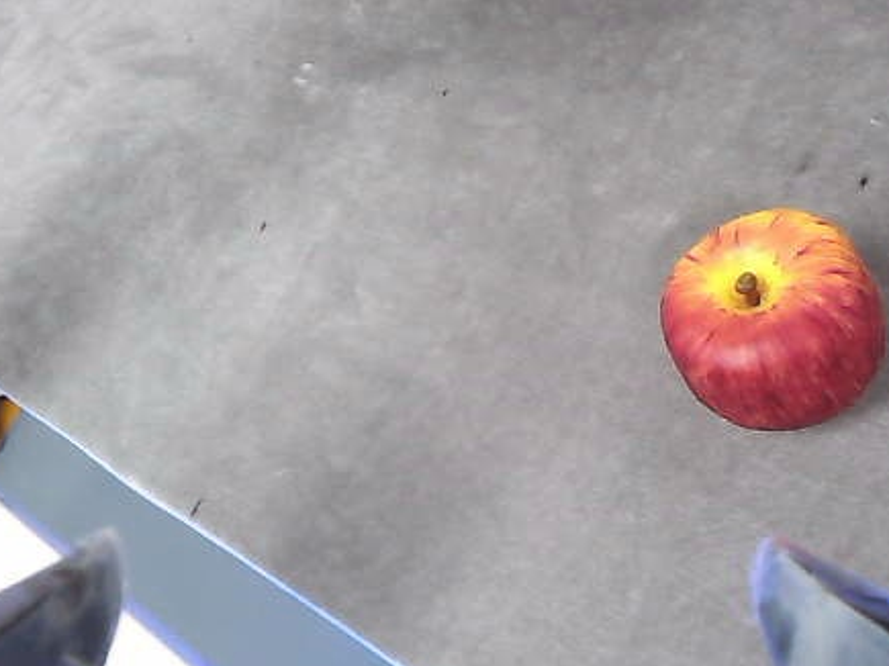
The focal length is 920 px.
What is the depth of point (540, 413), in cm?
38.9
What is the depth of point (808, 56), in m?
0.397
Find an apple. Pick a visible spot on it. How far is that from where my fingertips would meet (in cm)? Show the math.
Where the fingertips would meet: at (444, 565), depth ≈ 13.4 cm
Apple: at (771, 307), depth ≈ 29.4 cm
Forward = object depth - fingertip depth = 29.4 - 13.4 = 16.0 cm
Right of the fingertips ≈ 10.4 cm
Down from the fingertips ≈ -5.1 cm
Distance = √(forward² + right² + down²) = √(16.0² + 10.4² + (-5.1)²) = 19.8 cm
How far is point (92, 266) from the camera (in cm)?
56.2
